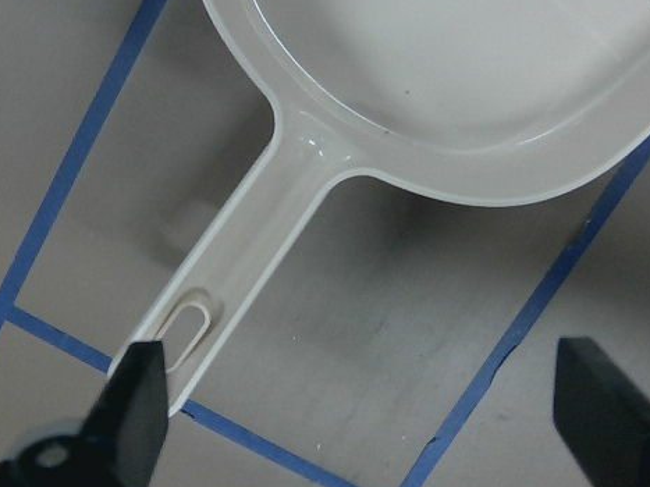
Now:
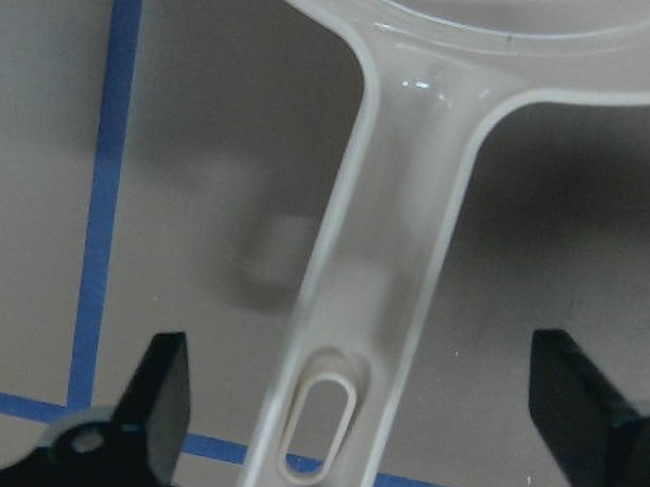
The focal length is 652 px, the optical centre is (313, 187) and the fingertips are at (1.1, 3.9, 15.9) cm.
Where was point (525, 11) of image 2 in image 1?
[401, 119]
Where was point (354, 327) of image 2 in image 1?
[221, 282]
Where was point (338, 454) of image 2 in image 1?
[188, 357]
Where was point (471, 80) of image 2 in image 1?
[340, 147]
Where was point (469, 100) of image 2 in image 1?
[336, 160]
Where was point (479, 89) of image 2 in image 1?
[344, 155]
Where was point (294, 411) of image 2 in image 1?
[169, 319]
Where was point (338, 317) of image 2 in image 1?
[213, 273]
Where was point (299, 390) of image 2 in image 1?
[176, 307]
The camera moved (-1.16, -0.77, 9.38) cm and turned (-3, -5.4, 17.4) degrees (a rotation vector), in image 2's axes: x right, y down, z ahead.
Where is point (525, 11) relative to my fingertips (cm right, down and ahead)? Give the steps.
Match in image 1: (401, 119)
Lens distortion: small
Without the rotation = (401, 119) rotated by (3, 5.4, -17.4) degrees = (434, 50)
Shift in x = 434 - 525 = -91 px
Pixels from centre = 434 - 313 = 121 px
Depth = (focal length × move right - pixels from centre × move ahead) / shift = (652 × (-1.16) - 121 × 9.38) / (-91) = (-756.32 - 1134.98) / (-91) = -1891.3 / (-91) = 20.8 cm
Right of the camera = (x - centre x) × depth / focal length = (525 - 313) × 20.8 / 652 = 6.8 cm
Down from the camera = (y - centre y) × depth / focal length = (11 - 187) × 20.8 / 652 = -5.6 cm
Offset = (right, down, depth) - fingertips = (6.8, -5.6, 20.8) - (1.1, 3.9, 15.9) = (5.7, -9.5, 4.9) cm
If I closed now, would that point be between the fingertips? no
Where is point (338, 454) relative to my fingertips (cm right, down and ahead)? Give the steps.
Match in image 1: (188, 357)
Lens distortion: small
Without the rotation = (188, 357) rotated by (3, 5.4, -17.4) degrees = (301, 340)
Shift in y = 340 - 454 = -114 px
Pixels from centre = 340 - 187 = 153 px
Depth = (focal length × move down - pixels from centre × move ahead) / shift = (652 × (-0.77) - 153 × 9.38) / (-114) = (-502.04 - 1435.14) / (-114) = -1937.18 / (-114) = 17.0 cm
Right of the camera = (x - centre x) × depth / focal length = (338 - 313) × 17.0 / 652 = 0.7 cm
Down from the camera = (y - centre y) × depth / focal length = (454 - 187) × 17.0 / 652 = 7.0 cm
Offset = (right, down, depth) - fingertips = (0.7, 7.0, 17.0) - (1.1, 3.9, 15.9) = (-0.4, 3.1, 1.1) cm
If I closed now, would that point be between the fingertips? no
